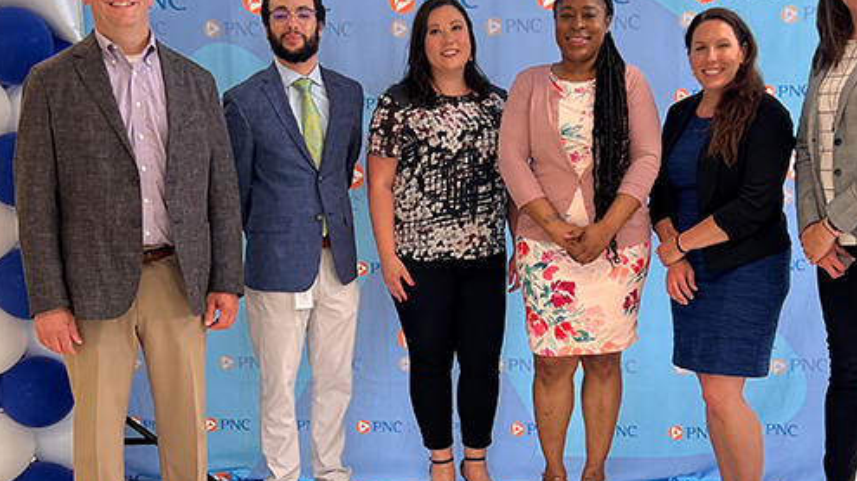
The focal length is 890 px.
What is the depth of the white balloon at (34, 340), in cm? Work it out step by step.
Endpoints: (25, 320), (56, 359)
True size ~ 15.3 cm
Size in the image = sqrt((56 - 25)**2 + (359 - 320)**2) = 50 px
Distance from the camera = focal length * true size / size in the image = 890 * 15.3 / 50 = 272.3 cm
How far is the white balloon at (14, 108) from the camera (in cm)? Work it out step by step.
Endpoints: (15, 86), (11, 131)
True size ~ 13.5 cm
Size in the image = sqrt((15 - 11)**2 + (131 - 86)**2) = 45 px
Distance from the camera = focal length * true size / size in the image = 890 * 13.5 / 45 = 267.0 cm
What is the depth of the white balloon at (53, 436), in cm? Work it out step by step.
Endpoints: (69, 411), (68, 469)
True size ~ 17.7 cm
Size in the image = sqrt((69 - 68)**2 + (469 - 411)**2) = 58 px
Distance from the camera = focal length * true size / size in the image = 890 * 17.7 / 58 = 271.6 cm
